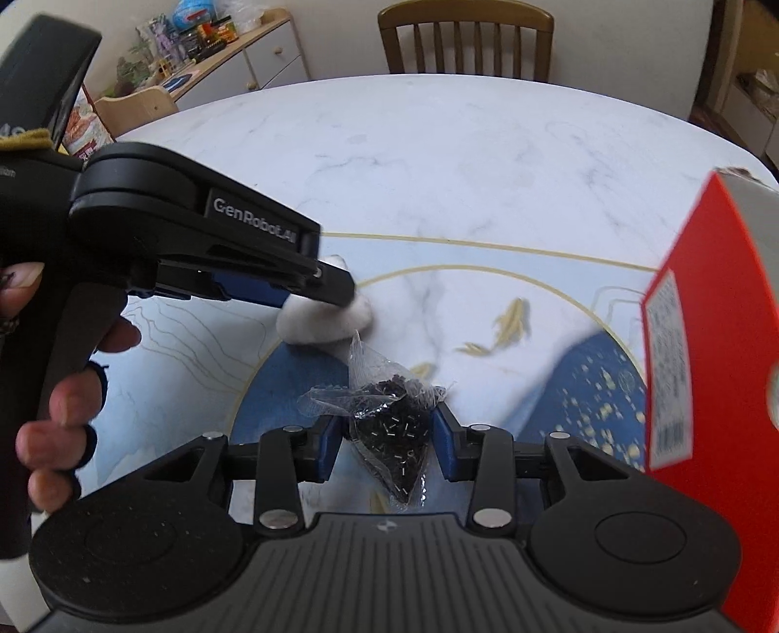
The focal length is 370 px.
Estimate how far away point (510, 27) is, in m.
0.666
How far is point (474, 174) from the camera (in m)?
0.270
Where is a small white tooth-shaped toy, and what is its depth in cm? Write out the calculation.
Pixel: (306, 322)
Edges: (276, 321), (372, 315)
Apparent size = sqrt((372 - 276)^2 + (321 - 315)^2) = 96 px
Physical size ≈ 5.4 cm
Depth = focal length * physical size / apparent size = 370 * 5.4 / 96 = 20.8 cm
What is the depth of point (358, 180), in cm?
28.6
